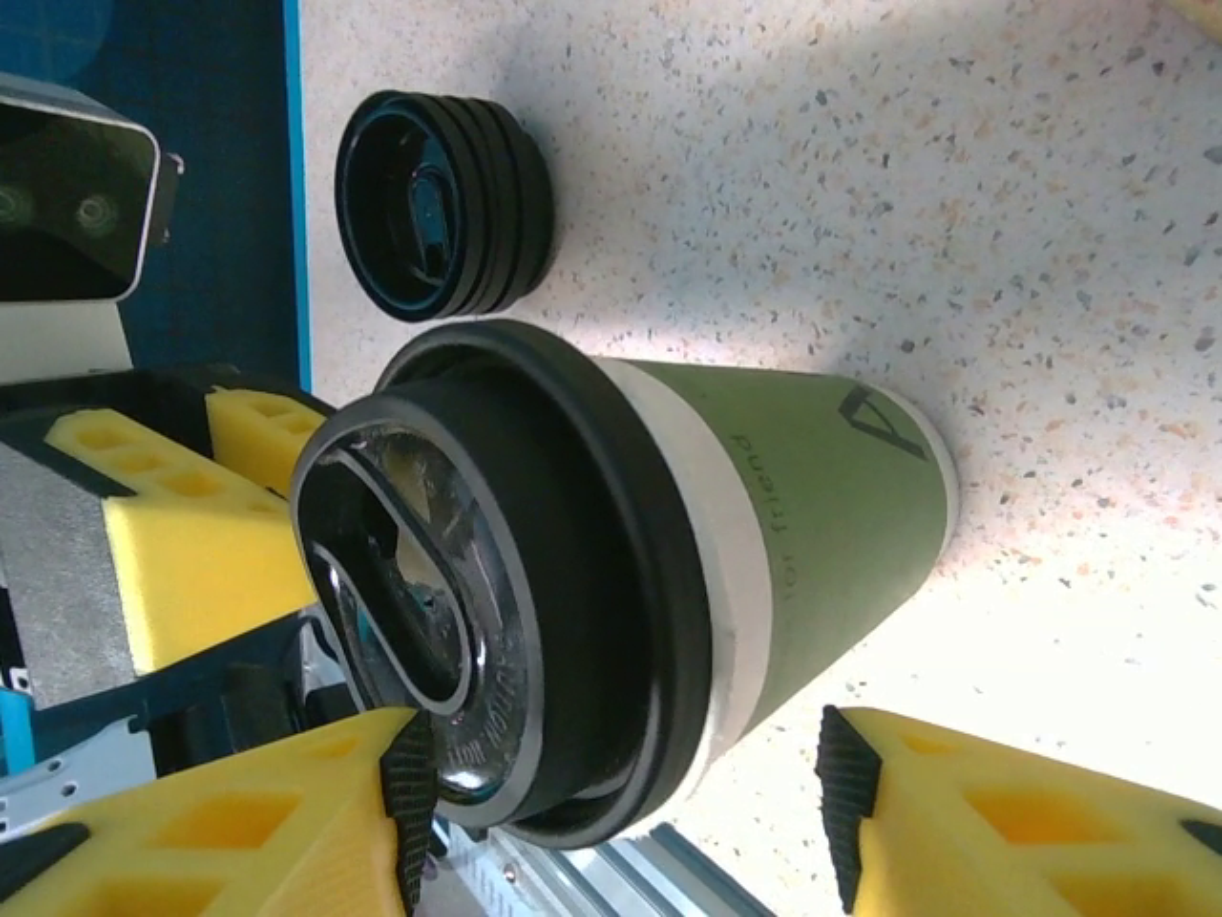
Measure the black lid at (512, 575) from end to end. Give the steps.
Actual span ≈ 8.1 cm
Endpoints: (401, 353), (634, 820)
Span in pixels = √((634 − 401)² + (820 − 353)²) = 522 px
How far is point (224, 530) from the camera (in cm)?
13.7
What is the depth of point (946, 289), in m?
0.182
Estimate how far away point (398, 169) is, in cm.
32.4
